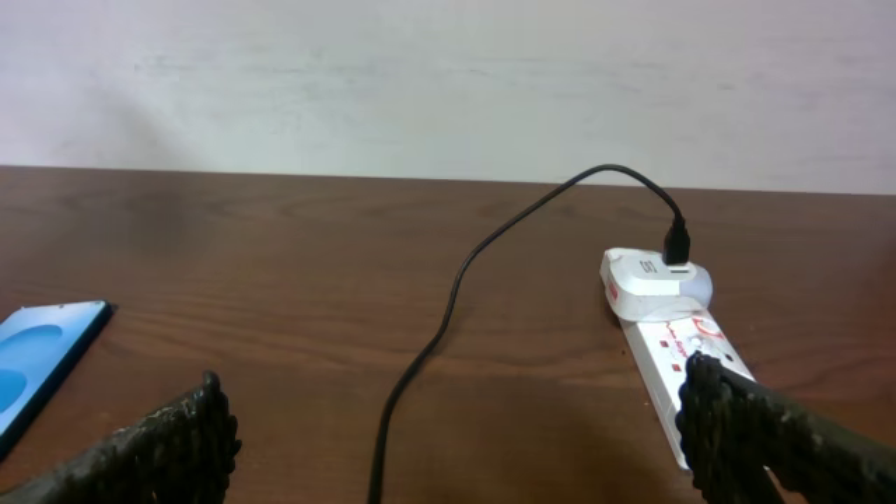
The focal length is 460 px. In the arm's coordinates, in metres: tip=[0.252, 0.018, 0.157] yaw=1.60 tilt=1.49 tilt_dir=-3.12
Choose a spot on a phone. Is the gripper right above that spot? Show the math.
Phone: at (48, 333)
Spot straight below the gripper: below the image
Error right in the image ≈ -0.302 m
Error up in the image ≈ 0.202 m
Image right, in the arm's axes = (cos(yaw), sin(yaw)) = (cos(1.60), sin(1.60)) = (-0.029, 1.000)
Image up, in the arm's axes = (-sin(yaw), cos(yaw)) = (-1.000, -0.029)
Move = error right × image right + error up × image up = -0.302 × (-0.029, 1.000) + 0.202 × (-1.000, -0.029) = (-0.193, -0.308) m
New position = tip + move = (0.252, 0.018) + (-0.193, -0.308) = (0.059, -0.290) m
Distance to move = √((-0.193)² + (-0.308)²) = 0.363 m
Lined up (within 0.02 m)? 0.363 ≥ 0.02, so no
